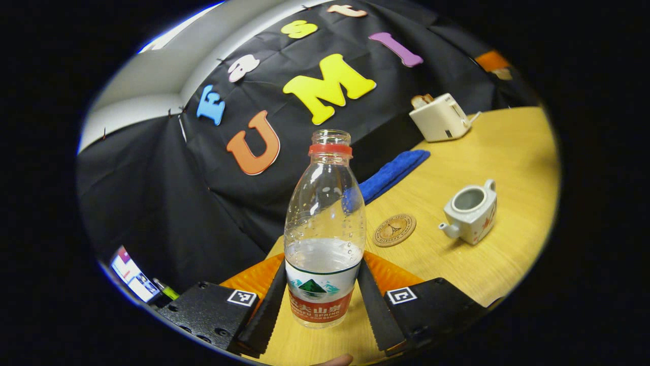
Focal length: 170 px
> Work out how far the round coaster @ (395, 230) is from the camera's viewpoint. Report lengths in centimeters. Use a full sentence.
The z-distance from the camera to the round coaster @ (395, 230) is 27.9 cm.
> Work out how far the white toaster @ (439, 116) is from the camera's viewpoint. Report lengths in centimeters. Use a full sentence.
The z-distance from the camera to the white toaster @ (439, 116) is 38.1 cm.
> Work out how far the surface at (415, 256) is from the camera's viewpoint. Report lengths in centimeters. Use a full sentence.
The z-distance from the camera to the surface at (415, 256) is 18.5 cm.
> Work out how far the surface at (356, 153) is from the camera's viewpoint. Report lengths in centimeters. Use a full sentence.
The z-distance from the camera to the surface at (356, 153) is 62.7 cm.
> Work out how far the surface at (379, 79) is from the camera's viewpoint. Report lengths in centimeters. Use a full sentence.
The z-distance from the camera to the surface at (379, 79) is 51.4 cm.
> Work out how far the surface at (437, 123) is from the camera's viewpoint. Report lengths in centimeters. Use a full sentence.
The z-distance from the camera to the surface at (437, 123) is 41.0 cm.
